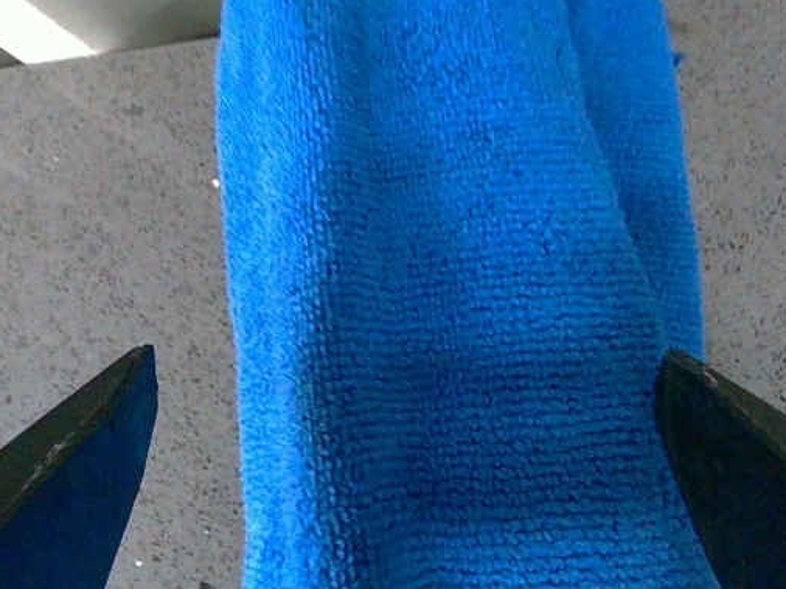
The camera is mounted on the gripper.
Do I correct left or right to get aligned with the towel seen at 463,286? Right
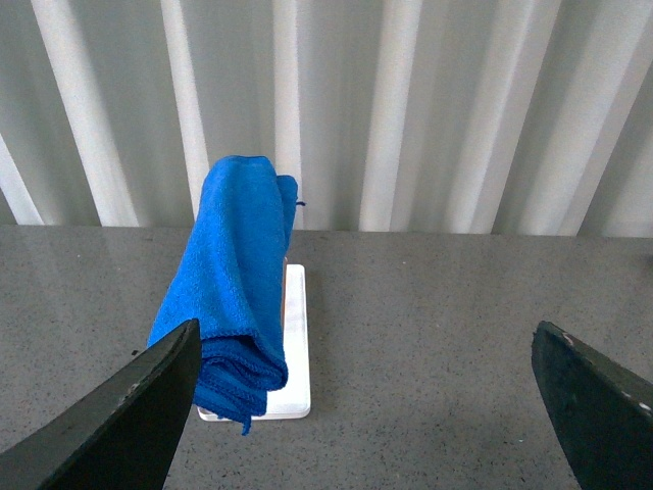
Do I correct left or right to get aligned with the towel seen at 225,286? Left
